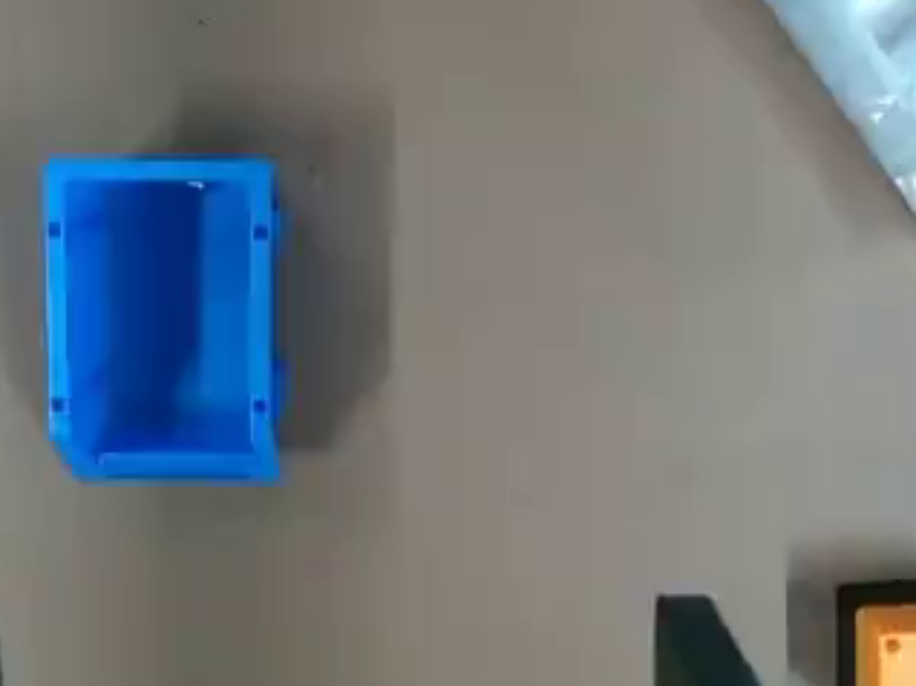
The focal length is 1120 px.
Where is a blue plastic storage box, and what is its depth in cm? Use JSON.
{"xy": [156, 321], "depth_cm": 63.5}
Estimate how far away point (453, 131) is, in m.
0.626
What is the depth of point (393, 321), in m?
0.637
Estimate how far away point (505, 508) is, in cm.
64.6
